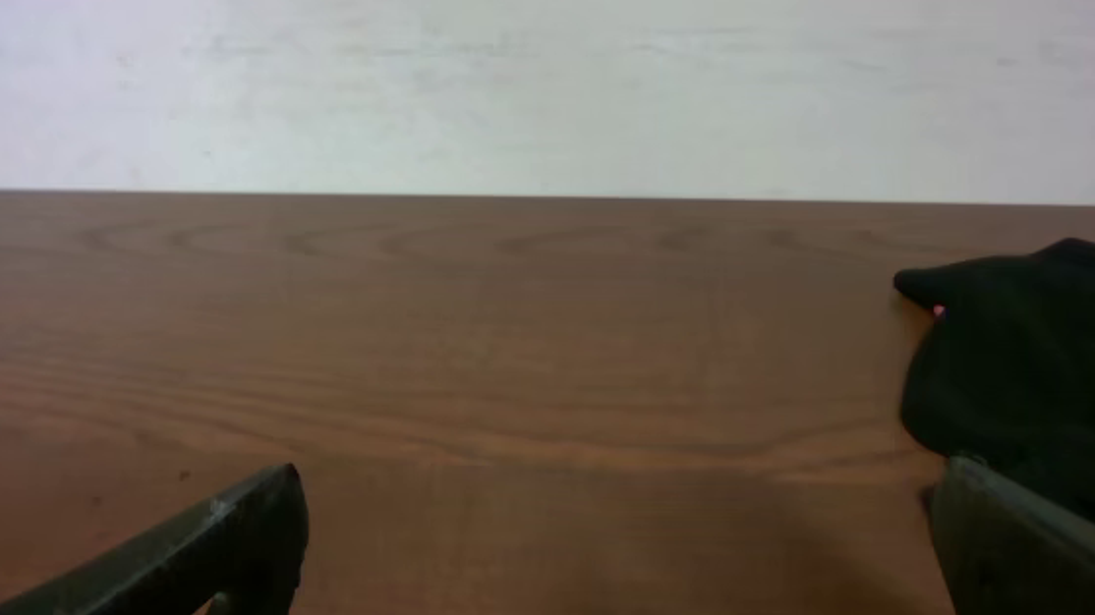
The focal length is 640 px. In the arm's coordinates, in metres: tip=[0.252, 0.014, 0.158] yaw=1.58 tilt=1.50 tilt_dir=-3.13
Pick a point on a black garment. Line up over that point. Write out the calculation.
Black garment: pixel (1092, 374)
Where the gripper would land: below the image
Error right in the image ≈ 0.256 m
Error up in the image ≈ 0.215 m
Image right, in the arm's axes = (cos(yaw), sin(yaw)) = (cos(1.58), sin(1.58)) = (-0.009, 1.000)
Image up, in the arm's axes = (-sin(yaw), cos(yaw)) = (-1.000, -0.009)
Move = error right × image right + error up × image up = 0.256 × (-0.009, 1.000) + 0.215 × (-1.000, -0.009) = (-0.217, 0.254) m
Goal = tip + move = (0.252, 0.014) + (-0.217, 0.254) = (0.035, 0.268) m
Length of the move = √((-0.217)² + 0.254²) = 0.334 m
Lined up to begin with (within 0.02 m)? 0.334 ≥ 0.02, so no
